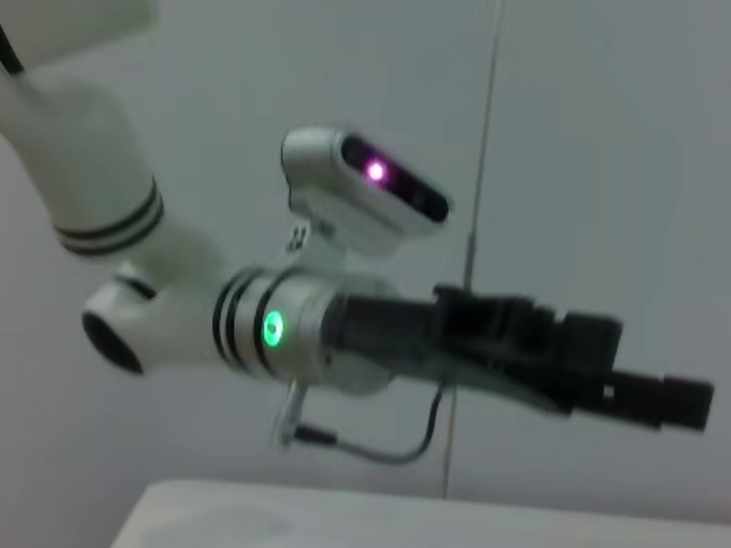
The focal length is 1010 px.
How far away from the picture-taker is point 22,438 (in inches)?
29.28

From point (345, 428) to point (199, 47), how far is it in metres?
0.29

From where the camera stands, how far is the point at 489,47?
69.7 centimetres

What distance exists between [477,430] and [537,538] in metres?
0.09

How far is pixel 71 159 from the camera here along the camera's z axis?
1.476ft

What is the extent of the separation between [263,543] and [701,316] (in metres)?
0.35

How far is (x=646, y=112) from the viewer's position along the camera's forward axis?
0.71 metres

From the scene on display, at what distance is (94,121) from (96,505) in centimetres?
39.1

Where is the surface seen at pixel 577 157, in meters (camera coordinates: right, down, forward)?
(0.150, -0.082, 0.713)

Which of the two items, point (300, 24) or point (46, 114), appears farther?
point (300, 24)

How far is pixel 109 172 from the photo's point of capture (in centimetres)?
46.3

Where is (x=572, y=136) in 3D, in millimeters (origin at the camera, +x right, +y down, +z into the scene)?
(146, -97, 710)

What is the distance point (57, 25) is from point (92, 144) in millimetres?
59

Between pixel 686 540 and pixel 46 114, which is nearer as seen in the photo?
pixel 46 114

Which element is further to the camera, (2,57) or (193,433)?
(193,433)

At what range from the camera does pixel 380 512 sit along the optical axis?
0.70 m

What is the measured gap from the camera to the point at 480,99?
703mm

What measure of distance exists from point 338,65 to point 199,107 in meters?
0.10

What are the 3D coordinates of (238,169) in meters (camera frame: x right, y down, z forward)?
(-0.089, -0.074, 0.710)

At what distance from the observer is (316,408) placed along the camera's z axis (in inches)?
29.30

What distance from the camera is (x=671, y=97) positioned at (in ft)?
2.32
